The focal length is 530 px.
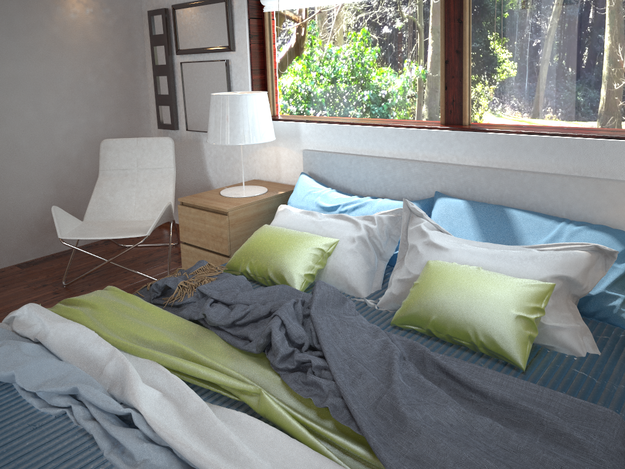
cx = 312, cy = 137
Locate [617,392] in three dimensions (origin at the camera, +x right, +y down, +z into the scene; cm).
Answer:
(86, 72, 150)

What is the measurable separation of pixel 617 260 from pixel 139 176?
2813 mm

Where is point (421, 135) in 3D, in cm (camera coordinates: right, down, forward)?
(55, -1, 270)

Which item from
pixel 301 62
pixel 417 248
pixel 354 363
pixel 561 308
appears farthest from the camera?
pixel 301 62

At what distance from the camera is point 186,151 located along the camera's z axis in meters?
4.01

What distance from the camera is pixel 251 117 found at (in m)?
2.94

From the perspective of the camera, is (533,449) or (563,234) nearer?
(533,449)

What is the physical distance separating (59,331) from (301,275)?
0.91 m

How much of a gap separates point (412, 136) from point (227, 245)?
1126mm

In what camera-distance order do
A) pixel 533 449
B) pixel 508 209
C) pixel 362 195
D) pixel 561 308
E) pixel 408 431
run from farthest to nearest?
pixel 362 195 > pixel 508 209 > pixel 561 308 > pixel 408 431 > pixel 533 449

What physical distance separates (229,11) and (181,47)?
1.92 ft

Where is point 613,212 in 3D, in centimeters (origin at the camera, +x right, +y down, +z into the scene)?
(121, 30, 213)

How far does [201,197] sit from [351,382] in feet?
6.14

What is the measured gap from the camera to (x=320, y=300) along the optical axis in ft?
5.56

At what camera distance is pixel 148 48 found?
4162mm

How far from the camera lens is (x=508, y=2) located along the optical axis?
8.12 feet

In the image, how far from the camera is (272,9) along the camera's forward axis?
11.1 ft

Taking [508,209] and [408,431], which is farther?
[508,209]

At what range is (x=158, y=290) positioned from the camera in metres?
2.17

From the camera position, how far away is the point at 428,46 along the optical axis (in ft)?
9.07

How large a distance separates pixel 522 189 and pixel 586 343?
773 millimetres

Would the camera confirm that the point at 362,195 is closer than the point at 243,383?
No

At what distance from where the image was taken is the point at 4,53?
342 centimetres
